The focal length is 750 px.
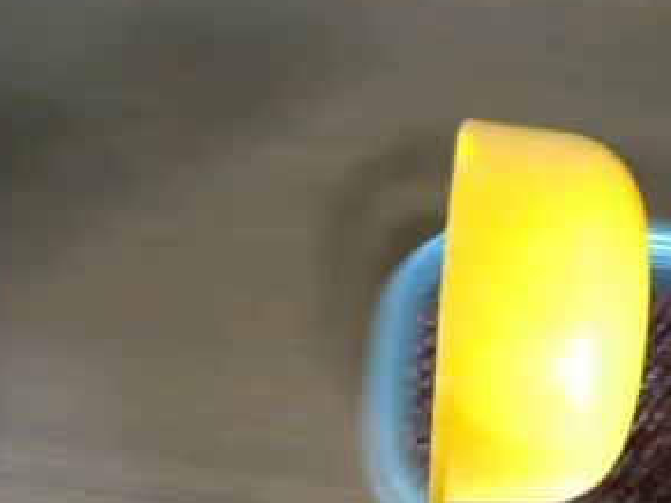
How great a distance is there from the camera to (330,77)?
1.238ft

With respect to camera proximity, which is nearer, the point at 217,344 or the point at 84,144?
the point at 217,344

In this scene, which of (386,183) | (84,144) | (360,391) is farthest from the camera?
(84,144)

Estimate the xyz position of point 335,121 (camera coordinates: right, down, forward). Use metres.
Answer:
(0.002, -0.062, 0.370)

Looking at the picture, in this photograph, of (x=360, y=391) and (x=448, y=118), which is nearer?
(x=360, y=391)

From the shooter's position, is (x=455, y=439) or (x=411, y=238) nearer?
(x=455, y=439)

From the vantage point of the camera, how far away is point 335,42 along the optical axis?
0.382 metres

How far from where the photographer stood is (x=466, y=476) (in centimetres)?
10.3

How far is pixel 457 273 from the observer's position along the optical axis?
103 mm

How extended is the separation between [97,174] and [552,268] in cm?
31.3

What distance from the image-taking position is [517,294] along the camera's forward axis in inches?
3.97

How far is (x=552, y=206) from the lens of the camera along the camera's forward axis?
107 millimetres

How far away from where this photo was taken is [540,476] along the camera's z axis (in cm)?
10.2

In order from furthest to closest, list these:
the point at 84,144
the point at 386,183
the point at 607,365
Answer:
1. the point at 84,144
2. the point at 386,183
3. the point at 607,365

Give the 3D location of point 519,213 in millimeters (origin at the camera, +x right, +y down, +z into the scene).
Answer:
(27, -6, 106)

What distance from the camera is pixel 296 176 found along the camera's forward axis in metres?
0.365

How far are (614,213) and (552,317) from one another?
2.1 centimetres

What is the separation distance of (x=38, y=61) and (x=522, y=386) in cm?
36.3

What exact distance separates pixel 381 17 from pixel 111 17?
0.135 meters

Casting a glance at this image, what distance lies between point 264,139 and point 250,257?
0.058m

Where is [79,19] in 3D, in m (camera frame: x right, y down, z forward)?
(-0.124, -0.114, 0.404)

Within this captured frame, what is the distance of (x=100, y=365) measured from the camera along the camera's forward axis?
35.3cm

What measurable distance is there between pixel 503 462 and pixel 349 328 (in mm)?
240
